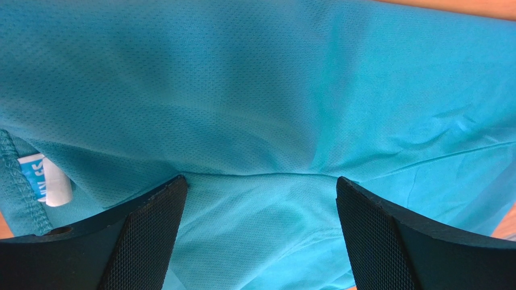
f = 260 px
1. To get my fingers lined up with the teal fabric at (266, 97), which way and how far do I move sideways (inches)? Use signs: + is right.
0.1
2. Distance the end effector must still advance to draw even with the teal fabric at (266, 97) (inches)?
1.2
